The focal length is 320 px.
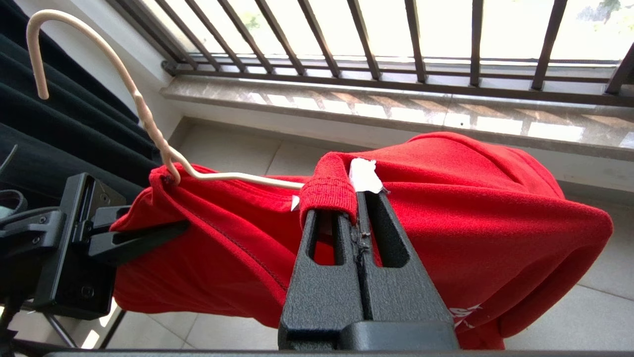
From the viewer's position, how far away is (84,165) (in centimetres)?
58.6
